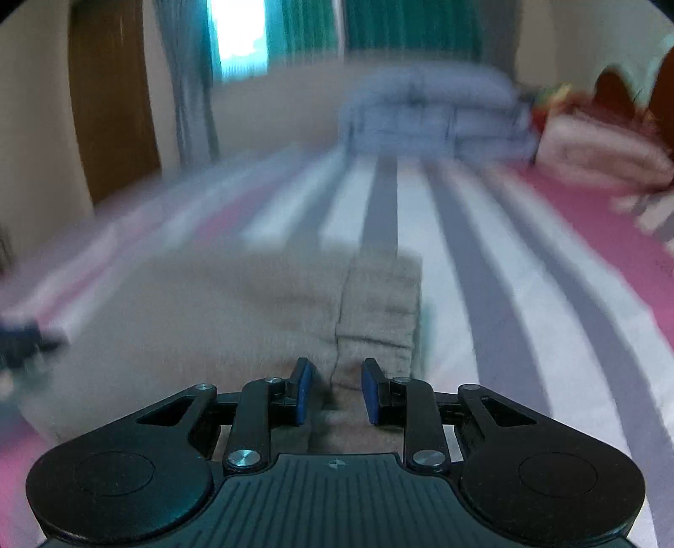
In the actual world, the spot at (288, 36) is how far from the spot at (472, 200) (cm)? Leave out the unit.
151
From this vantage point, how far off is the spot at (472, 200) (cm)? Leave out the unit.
52
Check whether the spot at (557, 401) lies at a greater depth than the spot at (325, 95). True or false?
False.
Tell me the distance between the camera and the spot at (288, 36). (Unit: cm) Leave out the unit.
128
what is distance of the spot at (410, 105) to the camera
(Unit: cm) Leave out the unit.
69
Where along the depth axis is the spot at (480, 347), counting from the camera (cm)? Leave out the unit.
22
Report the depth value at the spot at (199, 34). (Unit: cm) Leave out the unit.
116
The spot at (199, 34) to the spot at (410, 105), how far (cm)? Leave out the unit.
139
